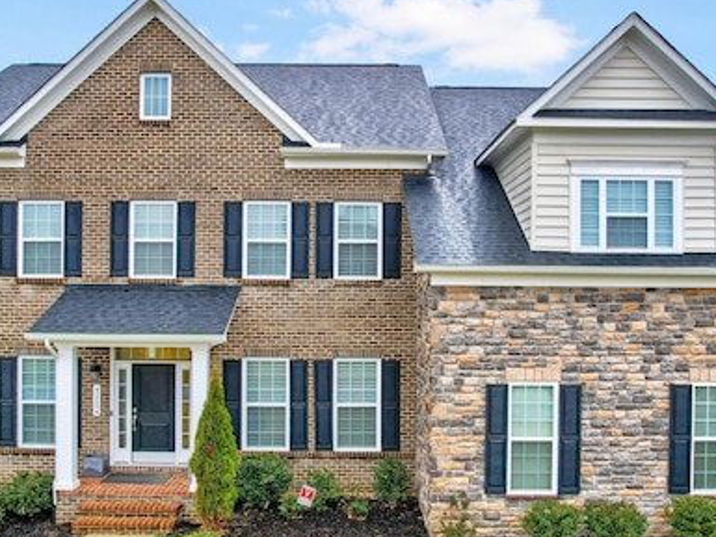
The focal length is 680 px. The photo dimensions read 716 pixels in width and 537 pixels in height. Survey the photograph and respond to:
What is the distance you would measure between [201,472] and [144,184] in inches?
227

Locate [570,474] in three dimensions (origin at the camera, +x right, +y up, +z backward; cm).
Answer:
(345, -336, -1096)

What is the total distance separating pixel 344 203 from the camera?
13408 millimetres

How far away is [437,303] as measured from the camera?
1106 cm

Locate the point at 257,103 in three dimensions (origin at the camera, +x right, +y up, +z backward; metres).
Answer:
(-1.96, 3.21, -13.36)

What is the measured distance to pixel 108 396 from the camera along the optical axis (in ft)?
43.2

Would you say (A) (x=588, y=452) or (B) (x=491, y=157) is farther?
(B) (x=491, y=157)

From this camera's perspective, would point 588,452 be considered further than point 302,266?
No

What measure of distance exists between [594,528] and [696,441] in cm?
237

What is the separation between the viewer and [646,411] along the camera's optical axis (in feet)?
36.5

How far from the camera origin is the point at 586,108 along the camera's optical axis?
11779mm

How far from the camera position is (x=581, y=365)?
11106mm

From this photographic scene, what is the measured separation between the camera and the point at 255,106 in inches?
527

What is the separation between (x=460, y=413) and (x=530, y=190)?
399cm

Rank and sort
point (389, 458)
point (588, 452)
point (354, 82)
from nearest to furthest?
point (588, 452) < point (389, 458) < point (354, 82)

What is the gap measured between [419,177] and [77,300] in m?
6.99

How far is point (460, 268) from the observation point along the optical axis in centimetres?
1081

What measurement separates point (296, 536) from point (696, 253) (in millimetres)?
8220

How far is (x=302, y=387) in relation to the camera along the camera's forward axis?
1313 centimetres

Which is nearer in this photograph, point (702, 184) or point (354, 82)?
point (702, 184)

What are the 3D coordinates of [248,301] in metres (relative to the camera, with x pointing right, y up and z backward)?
(-2.15, -0.66, -13.24)

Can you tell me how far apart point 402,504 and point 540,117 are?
24.3ft

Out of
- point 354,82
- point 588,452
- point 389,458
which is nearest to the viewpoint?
point 588,452
